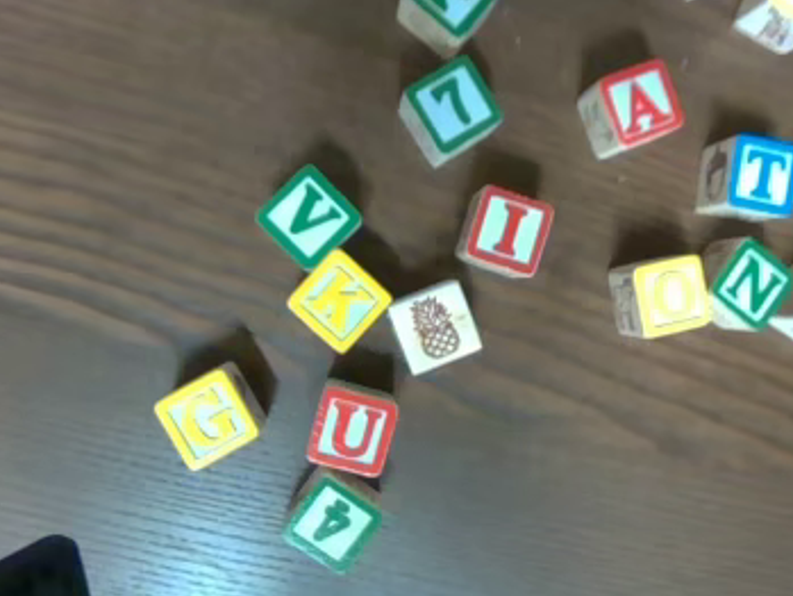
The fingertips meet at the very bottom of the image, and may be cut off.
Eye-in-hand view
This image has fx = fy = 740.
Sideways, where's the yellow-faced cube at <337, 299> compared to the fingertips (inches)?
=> Looks like 1.6 inches left.
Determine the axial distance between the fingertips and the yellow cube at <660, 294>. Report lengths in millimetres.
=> The yellow cube at <660, 294>: 208 millimetres.
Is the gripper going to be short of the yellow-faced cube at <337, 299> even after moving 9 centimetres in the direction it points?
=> yep
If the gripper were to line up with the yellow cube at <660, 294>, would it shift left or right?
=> right
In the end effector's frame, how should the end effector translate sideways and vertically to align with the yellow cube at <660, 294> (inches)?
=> You'd move 3.6 inches right and 2.1 inches down.
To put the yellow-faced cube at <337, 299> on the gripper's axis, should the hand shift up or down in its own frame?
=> Move down.
